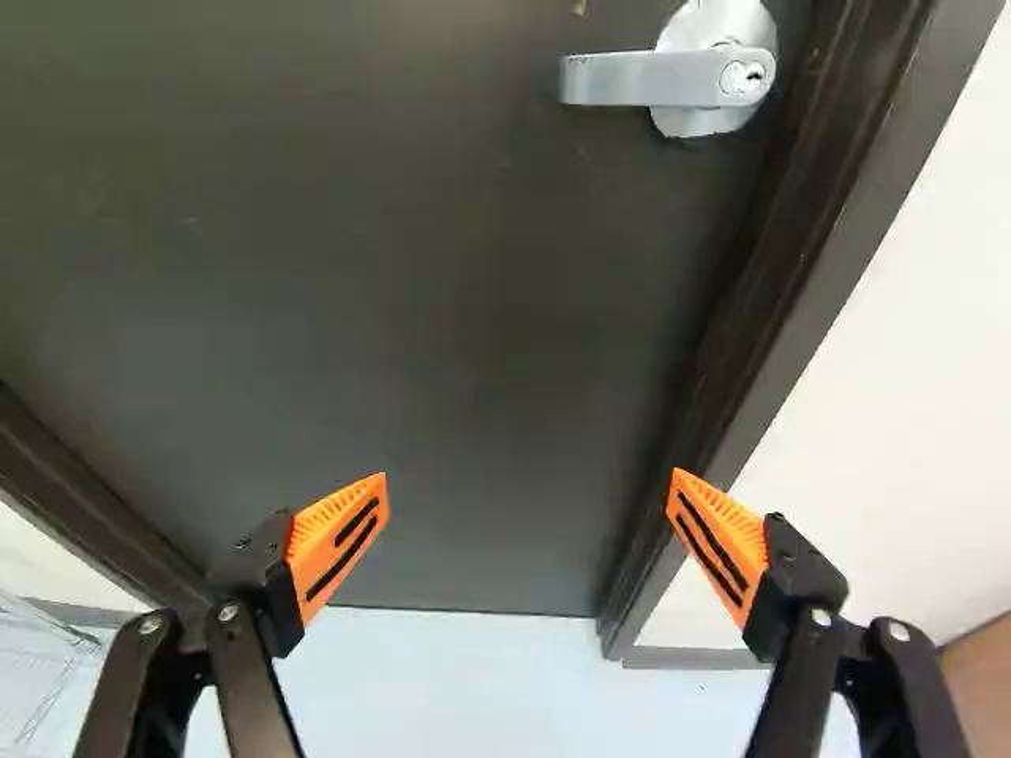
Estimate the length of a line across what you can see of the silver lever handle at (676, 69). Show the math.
Actual size ≈ 13.2 cm
Edges: (559, 69), (776, 69)
Size in pixels = 776 - 559 = 217 px
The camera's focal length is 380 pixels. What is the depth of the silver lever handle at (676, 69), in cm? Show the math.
Depth = focal length * actual size / size in pixels = 380 * 13.2 / 217 = 23.1 cm
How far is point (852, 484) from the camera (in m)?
0.419
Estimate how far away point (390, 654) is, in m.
0.847
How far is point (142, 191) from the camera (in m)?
0.333
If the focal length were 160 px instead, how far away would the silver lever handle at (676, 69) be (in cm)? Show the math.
Depth = focal length * actual size / size in pixels = 160 * 13.2 / 217 = 9.7 cm
